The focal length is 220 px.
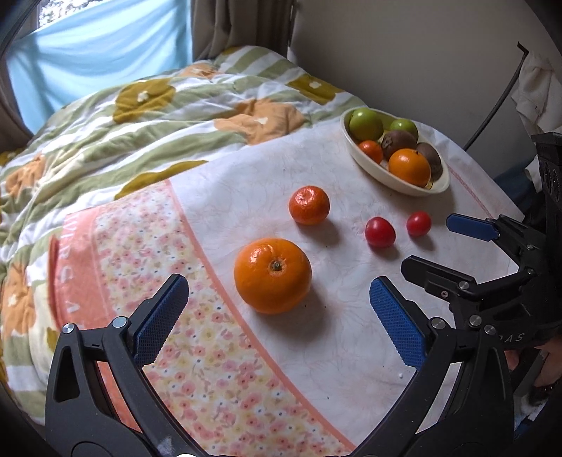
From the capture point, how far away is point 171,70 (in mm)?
838

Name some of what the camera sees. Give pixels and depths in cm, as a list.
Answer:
- large orange [272,276]: 13.8 cm
- mandarin [309,205]: 19.5 cm

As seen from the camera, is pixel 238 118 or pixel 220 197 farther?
pixel 238 118

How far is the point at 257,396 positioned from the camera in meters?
0.121

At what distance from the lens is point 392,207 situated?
0.810 ft

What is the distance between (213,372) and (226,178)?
7.67 inches

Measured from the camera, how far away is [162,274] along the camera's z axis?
16.5cm

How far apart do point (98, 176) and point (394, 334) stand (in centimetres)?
68.0

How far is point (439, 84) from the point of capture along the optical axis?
571 millimetres

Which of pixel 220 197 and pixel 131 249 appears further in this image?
pixel 220 197

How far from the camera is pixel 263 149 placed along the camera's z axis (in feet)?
0.907

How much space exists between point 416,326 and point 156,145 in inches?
24.54

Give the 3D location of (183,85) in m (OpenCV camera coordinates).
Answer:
(-0.338, -0.452, 0.601)

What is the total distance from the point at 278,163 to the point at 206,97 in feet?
1.735

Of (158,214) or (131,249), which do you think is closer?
(131,249)

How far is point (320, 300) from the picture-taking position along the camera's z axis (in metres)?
0.173

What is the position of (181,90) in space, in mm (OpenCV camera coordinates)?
(-333, -420, 589)

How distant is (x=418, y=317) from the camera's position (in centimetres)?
6.8
